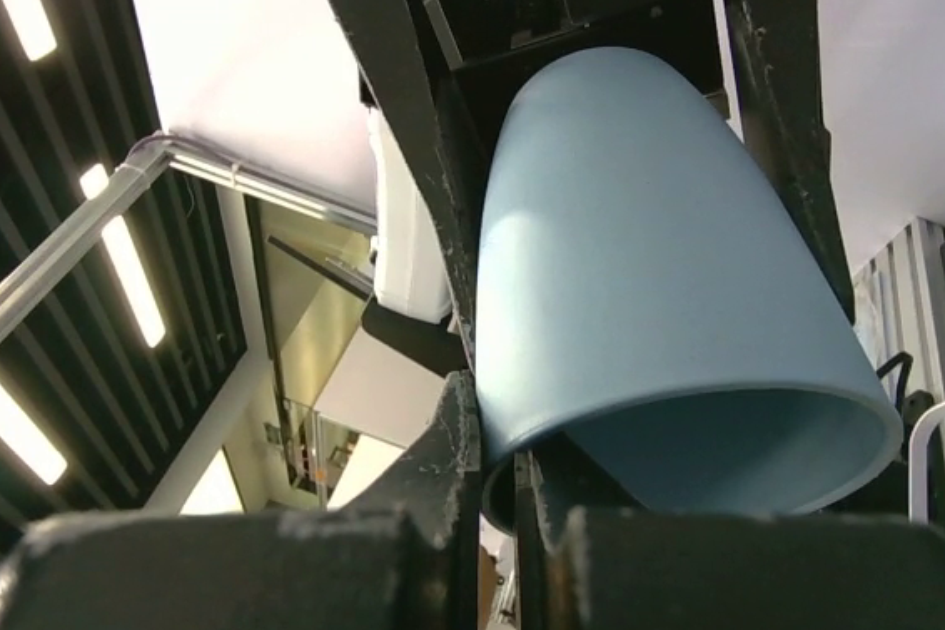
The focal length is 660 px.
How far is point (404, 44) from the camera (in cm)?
15.9
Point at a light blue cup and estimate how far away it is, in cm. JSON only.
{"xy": [663, 325], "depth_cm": 10.2}
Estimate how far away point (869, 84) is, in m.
0.596
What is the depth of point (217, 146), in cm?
91.0
